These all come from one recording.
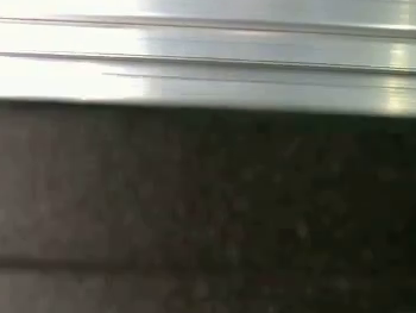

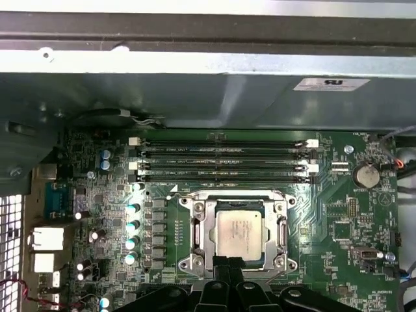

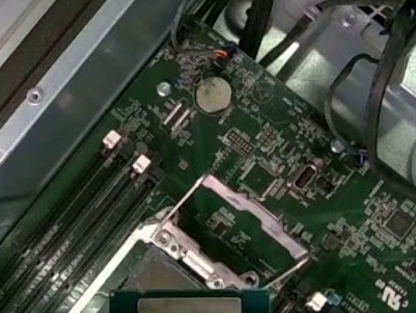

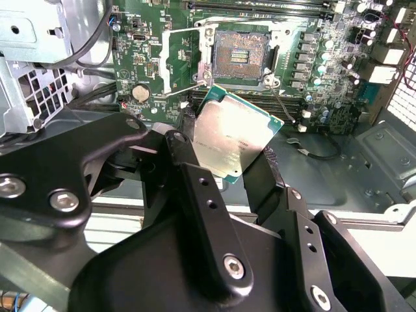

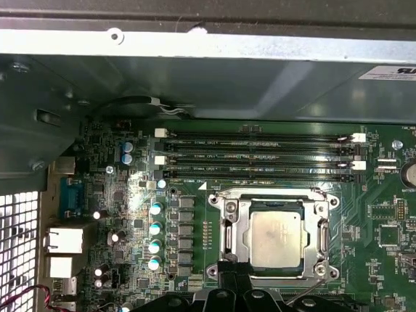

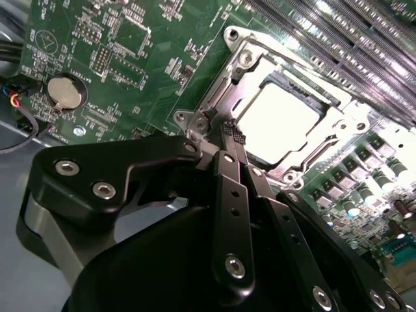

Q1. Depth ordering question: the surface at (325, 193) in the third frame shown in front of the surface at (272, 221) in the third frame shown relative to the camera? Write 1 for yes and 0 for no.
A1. 0

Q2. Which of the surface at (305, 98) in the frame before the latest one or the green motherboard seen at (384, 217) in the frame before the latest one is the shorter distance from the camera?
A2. surface at (305, 98) in the frame before the latest one

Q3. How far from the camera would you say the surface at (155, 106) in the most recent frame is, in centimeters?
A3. 15.7

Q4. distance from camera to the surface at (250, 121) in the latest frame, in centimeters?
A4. 15.0

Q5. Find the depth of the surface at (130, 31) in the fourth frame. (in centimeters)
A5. 26.7

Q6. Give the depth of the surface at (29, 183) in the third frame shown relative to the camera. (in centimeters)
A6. 26.3

